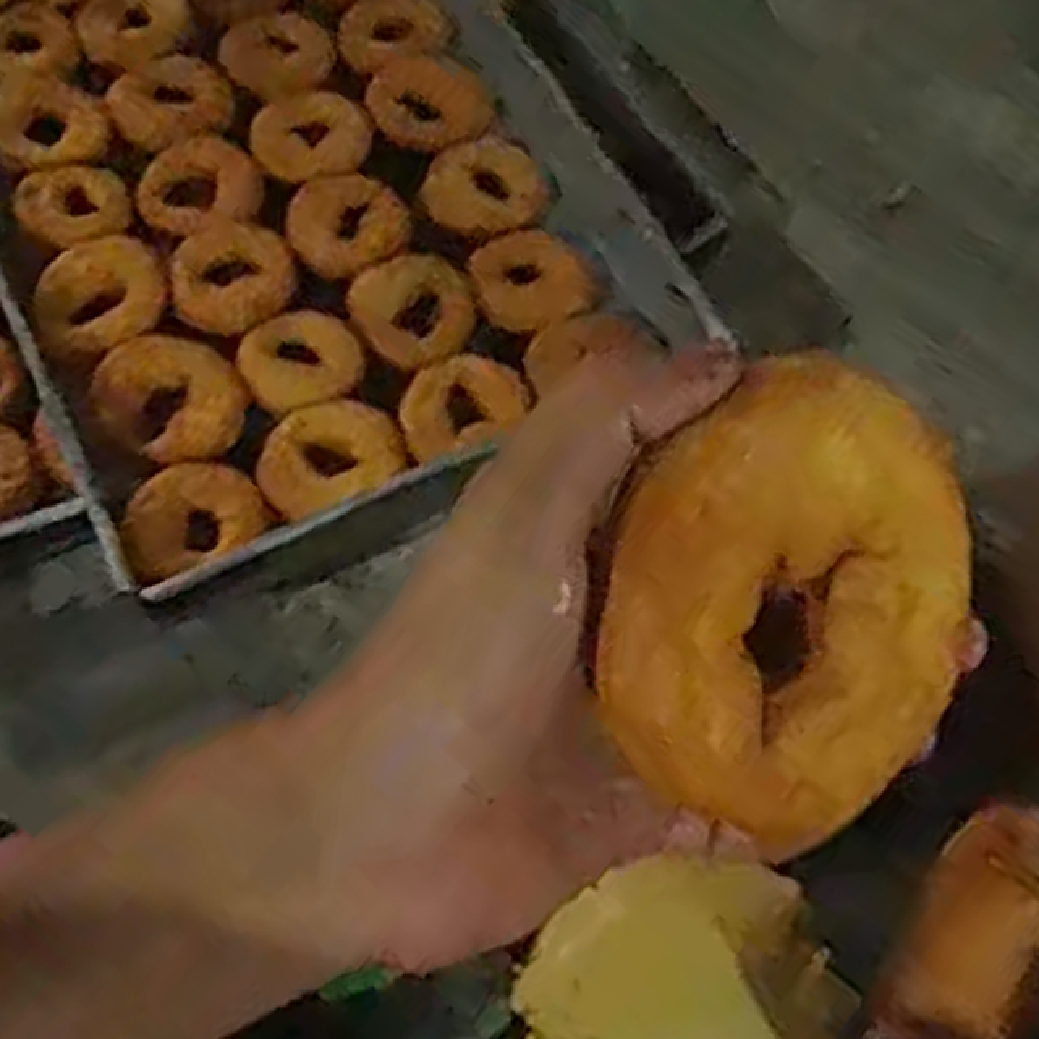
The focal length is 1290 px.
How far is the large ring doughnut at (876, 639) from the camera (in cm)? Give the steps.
Opposite edges: (783, 354), (780, 862)
Physical size ≈ 11.0 cm
Apparent size = √((783 − 780)² + (862 − 354)²) = 508 px
Distance from the camera = focal length × physical size / apparent size = 1290 × 11.0 / 508 = 27.9 cm
